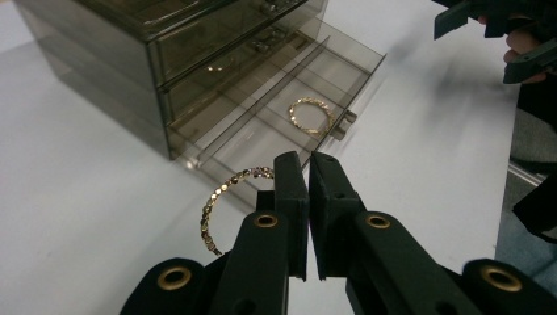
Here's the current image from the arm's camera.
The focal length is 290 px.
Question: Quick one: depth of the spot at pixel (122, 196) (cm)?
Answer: 19.7

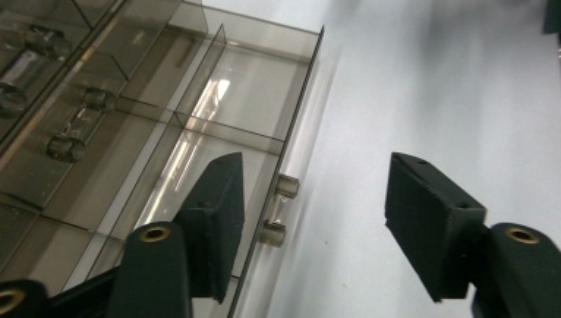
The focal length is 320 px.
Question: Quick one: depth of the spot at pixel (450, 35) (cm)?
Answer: 23.1

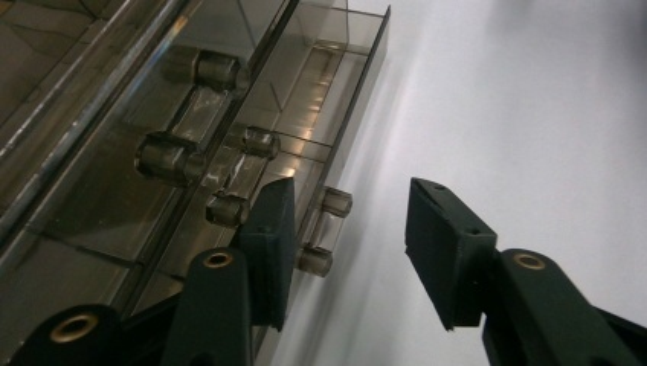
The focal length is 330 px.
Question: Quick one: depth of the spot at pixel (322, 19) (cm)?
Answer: 15.4

